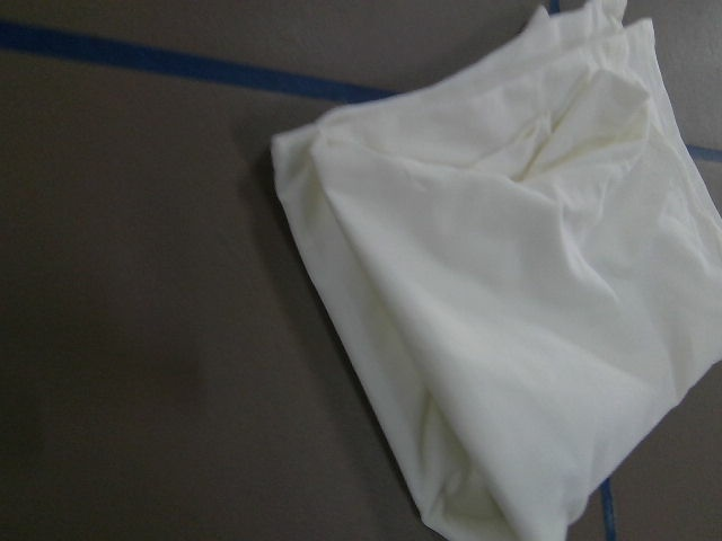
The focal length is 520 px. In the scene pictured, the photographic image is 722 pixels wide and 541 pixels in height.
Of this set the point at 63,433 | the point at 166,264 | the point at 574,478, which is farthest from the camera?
the point at 574,478

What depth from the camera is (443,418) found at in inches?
9.60

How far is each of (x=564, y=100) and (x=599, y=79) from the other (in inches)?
1.24

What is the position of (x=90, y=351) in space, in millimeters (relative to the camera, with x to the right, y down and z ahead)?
(-101, 29, 195)

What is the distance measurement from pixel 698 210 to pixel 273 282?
315mm

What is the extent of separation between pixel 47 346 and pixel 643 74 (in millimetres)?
382

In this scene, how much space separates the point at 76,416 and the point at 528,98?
266 millimetres

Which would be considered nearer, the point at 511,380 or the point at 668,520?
the point at 511,380

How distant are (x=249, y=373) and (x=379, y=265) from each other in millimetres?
73

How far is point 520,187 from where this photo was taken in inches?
10.46

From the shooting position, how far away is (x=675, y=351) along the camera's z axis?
0.339 meters

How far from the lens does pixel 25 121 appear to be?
0.628 feet

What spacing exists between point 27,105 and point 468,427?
0.716 ft

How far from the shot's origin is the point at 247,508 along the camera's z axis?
0.218 metres

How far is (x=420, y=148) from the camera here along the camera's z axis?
0.255 m

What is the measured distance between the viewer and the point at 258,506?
0.220 metres

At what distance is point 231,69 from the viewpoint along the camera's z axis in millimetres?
229

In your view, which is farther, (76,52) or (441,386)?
(441,386)

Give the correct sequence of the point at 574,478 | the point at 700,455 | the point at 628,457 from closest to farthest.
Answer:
the point at 574,478
the point at 628,457
the point at 700,455

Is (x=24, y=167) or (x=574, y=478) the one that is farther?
(x=574, y=478)

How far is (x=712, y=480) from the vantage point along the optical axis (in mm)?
389

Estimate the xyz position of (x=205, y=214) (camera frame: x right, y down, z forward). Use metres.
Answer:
(-0.065, -0.025, 0.221)

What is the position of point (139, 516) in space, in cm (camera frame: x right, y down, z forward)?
(-8.3, 9.1, 19.5)
